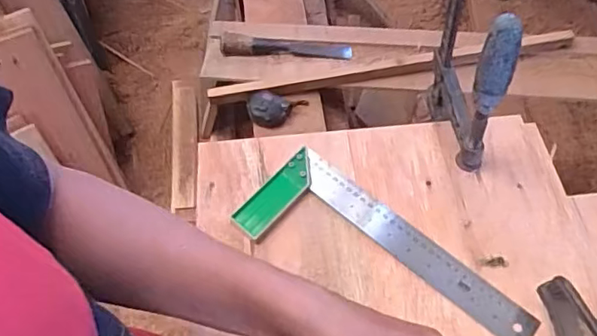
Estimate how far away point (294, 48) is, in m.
1.015
